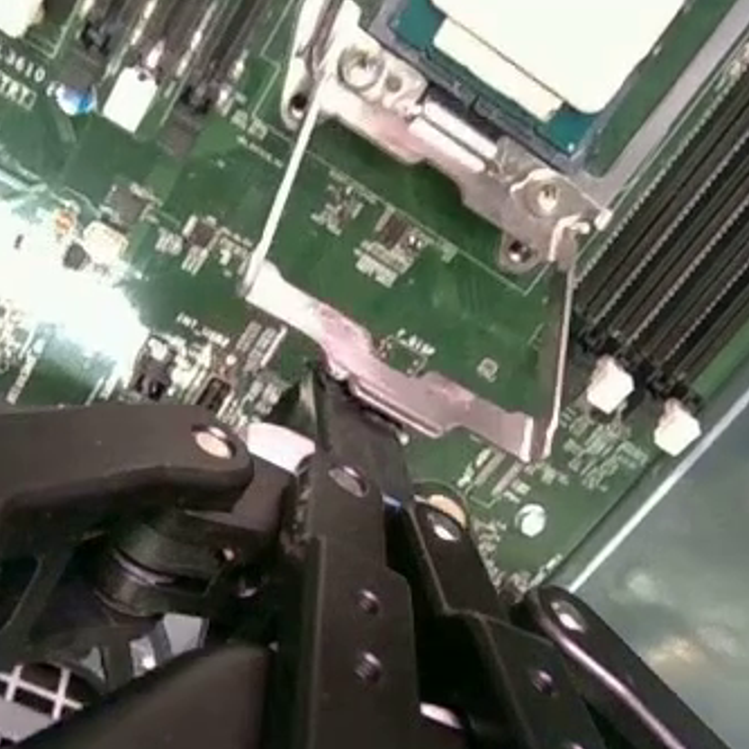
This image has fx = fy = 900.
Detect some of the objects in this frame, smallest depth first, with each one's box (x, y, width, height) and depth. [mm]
black chip: [108, 187, 40, 42], 184 mm
white plastic connector: [585, 355, 49, 61], 190 mm
white plastic connector: [655, 398, 47, 59], 196 mm

